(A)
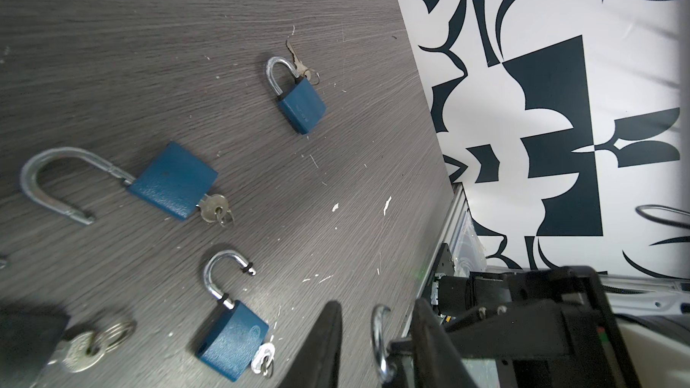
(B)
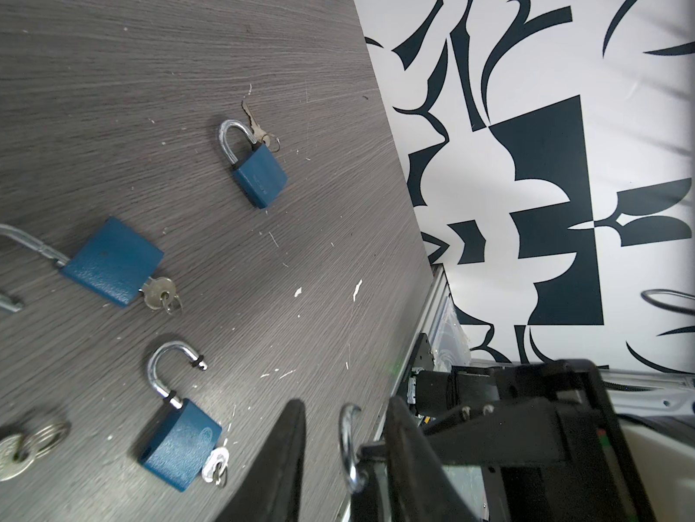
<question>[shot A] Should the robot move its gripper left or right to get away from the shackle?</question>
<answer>right</answer>
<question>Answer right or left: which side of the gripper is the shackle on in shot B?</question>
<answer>left</answer>
